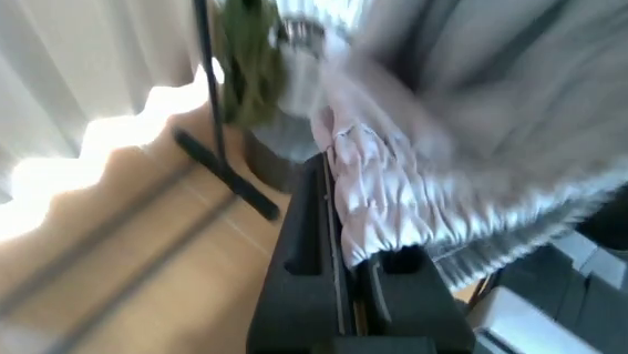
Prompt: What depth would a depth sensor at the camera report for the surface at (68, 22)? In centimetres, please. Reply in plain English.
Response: From where the picture was taken, the surface at (68, 22) is about 68.5 centimetres away.

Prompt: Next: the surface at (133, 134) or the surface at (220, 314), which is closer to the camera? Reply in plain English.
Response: In the depth comparison of the surface at (133, 134) and the surface at (220, 314), the closer one is the surface at (220, 314).

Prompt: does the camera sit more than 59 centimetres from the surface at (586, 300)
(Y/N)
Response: N

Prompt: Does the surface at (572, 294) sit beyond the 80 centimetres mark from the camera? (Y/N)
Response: N

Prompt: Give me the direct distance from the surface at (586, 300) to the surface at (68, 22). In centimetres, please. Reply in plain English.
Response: The Euclidean distance from the surface at (586, 300) to the surface at (68, 22) measures 93.2 centimetres.

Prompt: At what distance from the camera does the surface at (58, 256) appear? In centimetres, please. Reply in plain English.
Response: The distance from the camera to the surface at (58, 256) is 77.6 centimetres.

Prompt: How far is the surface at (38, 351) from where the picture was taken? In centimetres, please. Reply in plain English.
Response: The camera depth at the surface at (38, 351) is 67.9 centimetres.

